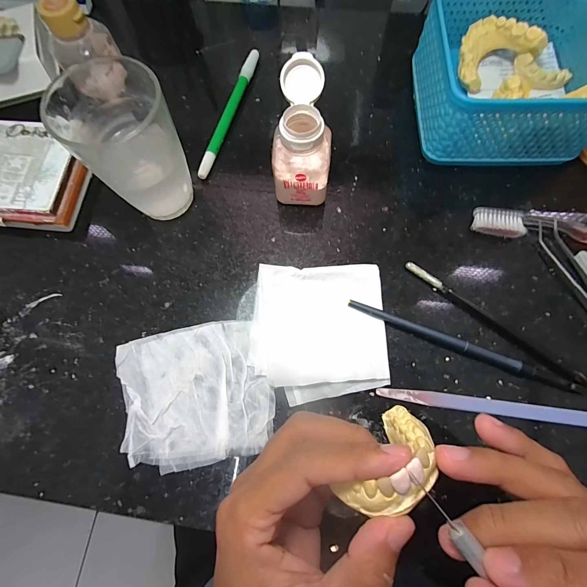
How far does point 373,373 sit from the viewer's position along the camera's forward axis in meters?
0.214

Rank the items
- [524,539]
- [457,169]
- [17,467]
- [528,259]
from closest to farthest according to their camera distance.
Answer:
1. [524,539]
2. [17,467]
3. [528,259]
4. [457,169]

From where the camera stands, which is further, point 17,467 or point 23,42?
point 23,42

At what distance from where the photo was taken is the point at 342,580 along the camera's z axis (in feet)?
0.419

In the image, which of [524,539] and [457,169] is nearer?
[524,539]

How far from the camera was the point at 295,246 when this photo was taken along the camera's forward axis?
0.253 metres

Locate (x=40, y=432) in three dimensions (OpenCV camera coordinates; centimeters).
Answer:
(-17.1, 9.4, 21.5)

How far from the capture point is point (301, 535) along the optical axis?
174 mm

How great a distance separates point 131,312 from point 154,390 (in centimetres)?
6.2

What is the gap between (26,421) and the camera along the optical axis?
21.8cm

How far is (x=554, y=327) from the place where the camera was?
22.6cm

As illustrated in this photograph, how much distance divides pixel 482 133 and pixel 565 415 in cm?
20.4

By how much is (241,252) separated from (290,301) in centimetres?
5.9

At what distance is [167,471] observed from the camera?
206 mm

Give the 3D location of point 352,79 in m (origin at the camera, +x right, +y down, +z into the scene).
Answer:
(0.056, -0.203, 0.302)

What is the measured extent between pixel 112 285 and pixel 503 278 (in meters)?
0.298

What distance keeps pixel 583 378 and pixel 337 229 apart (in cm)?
19.5

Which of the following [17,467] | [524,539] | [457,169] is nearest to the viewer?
[524,539]

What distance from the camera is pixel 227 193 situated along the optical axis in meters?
0.269

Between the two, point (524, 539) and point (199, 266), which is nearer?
point (524, 539)

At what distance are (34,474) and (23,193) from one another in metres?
0.205

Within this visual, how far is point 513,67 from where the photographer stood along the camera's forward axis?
0.928 feet

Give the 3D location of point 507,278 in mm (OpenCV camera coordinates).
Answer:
(161, -11, 238)
